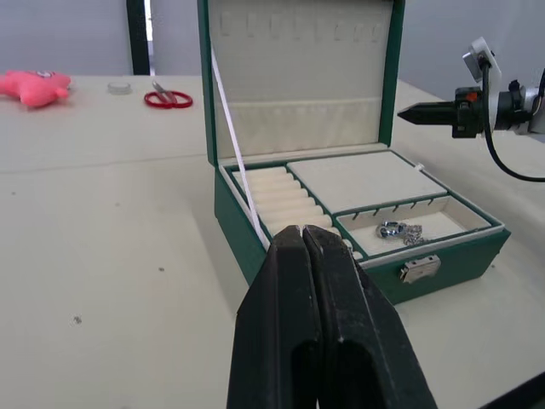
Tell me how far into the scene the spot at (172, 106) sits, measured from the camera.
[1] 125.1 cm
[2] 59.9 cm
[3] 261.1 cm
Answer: [2] 59.9 cm
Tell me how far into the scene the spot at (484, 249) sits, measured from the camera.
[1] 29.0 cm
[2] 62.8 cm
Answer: [1] 29.0 cm
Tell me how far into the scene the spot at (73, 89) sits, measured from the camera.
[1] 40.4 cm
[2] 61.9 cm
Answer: [2] 61.9 cm
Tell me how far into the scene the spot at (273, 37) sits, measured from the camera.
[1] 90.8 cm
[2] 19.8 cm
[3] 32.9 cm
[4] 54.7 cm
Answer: [3] 32.9 cm
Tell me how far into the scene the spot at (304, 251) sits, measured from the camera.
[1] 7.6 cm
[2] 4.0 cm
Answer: [1] 7.6 cm
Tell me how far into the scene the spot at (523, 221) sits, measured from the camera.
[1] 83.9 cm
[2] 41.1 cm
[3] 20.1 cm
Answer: [2] 41.1 cm
